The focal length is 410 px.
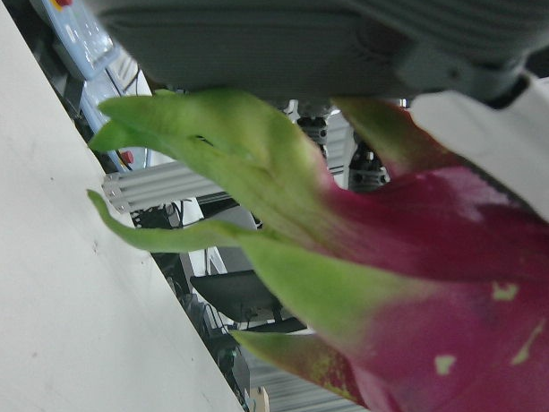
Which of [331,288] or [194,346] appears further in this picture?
[194,346]

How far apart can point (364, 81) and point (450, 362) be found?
0.064 metres

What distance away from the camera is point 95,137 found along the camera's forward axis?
13.4 cm

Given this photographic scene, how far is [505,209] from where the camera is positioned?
93 millimetres

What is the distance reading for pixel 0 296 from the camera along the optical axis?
0.402 metres

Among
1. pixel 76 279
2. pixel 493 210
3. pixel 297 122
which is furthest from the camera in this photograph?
pixel 76 279

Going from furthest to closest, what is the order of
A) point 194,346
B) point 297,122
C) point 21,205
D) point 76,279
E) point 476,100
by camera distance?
point 194,346, point 76,279, point 21,205, point 297,122, point 476,100

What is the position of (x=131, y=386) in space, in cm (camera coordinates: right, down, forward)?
(-21.7, 27.4, 62.7)

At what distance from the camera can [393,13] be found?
0.207ft

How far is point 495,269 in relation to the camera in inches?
3.54

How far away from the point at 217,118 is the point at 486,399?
3.42 inches

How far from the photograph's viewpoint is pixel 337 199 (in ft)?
0.342

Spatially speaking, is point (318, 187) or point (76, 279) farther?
point (76, 279)

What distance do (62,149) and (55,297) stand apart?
0.207 metres

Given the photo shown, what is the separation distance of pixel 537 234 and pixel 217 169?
7.7 centimetres

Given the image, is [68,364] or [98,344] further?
[98,344]

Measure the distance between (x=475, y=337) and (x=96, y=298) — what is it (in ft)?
1.908

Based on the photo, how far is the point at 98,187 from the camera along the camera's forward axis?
2.142 feet

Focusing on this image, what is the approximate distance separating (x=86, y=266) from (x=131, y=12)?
55.8 centimetres

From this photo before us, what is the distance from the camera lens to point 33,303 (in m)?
0.449

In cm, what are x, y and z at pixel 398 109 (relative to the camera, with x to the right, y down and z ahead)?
(3.2, -2.5, 10.7)

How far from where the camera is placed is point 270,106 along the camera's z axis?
104mm

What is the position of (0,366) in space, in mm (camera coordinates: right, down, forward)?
(-256, 150, 384)
